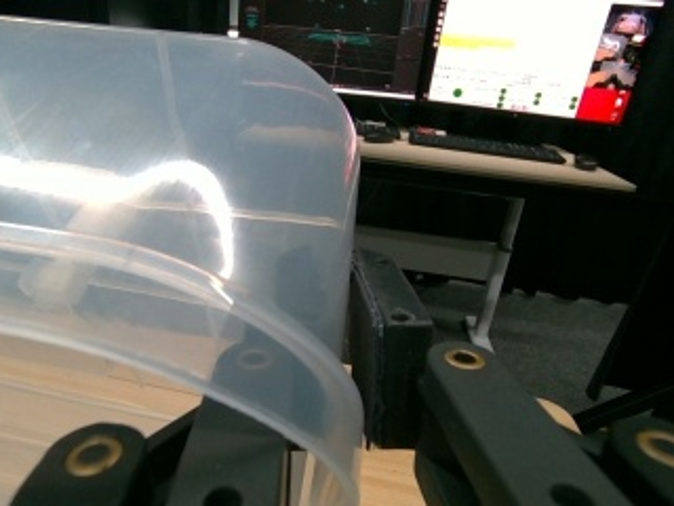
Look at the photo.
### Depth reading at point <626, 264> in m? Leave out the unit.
2.22

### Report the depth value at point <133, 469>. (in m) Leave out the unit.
0.05

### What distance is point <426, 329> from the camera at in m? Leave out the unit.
0.08

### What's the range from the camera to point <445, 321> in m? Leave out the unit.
1.93

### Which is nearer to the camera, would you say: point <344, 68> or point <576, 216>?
point <344, 68>

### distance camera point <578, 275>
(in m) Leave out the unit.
2.25

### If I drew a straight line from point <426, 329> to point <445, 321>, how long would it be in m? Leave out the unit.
1.92

